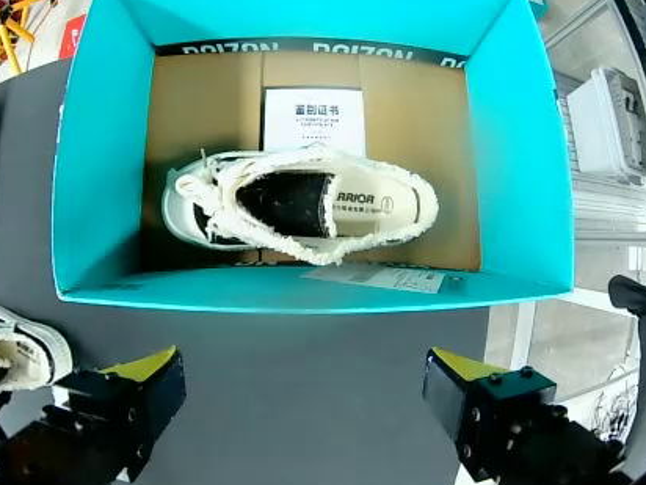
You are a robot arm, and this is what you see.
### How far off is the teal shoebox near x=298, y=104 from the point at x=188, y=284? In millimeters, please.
227 millimeters.

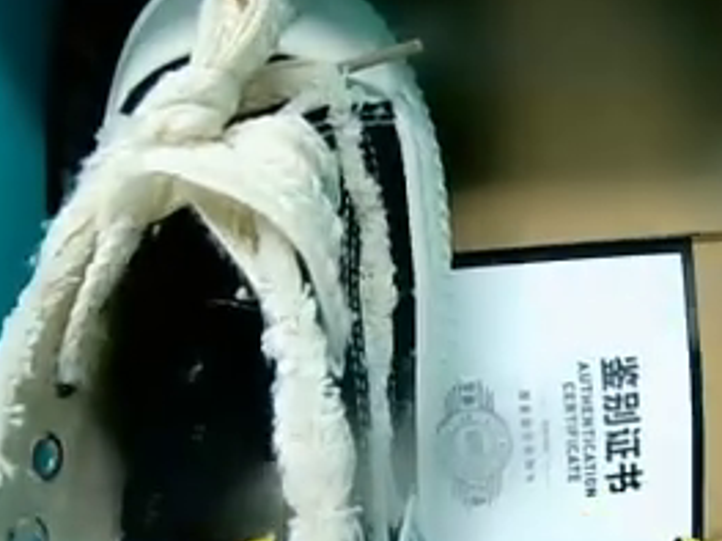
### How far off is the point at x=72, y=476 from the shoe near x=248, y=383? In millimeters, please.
46 millimeters.

